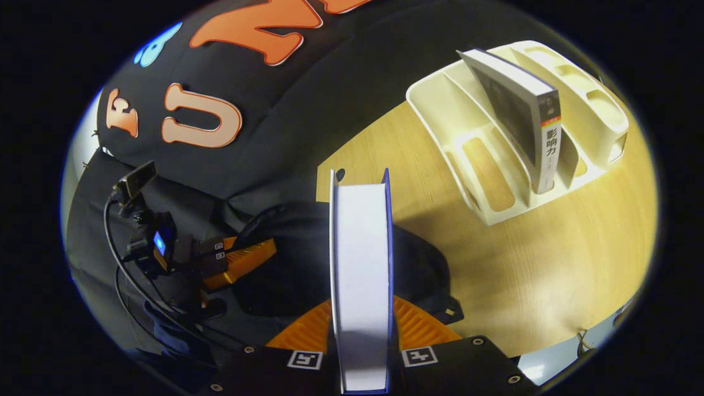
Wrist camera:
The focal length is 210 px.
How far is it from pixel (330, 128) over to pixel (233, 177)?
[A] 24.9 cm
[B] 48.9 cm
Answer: B
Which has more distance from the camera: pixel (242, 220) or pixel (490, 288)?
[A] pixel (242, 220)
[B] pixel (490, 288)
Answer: A
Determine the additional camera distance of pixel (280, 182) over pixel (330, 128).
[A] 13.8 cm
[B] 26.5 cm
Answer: B
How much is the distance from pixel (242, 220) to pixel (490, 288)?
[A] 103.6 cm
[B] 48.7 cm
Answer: A
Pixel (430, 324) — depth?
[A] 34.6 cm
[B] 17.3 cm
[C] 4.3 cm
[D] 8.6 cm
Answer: D
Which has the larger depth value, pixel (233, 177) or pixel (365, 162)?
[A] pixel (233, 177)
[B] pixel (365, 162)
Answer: A
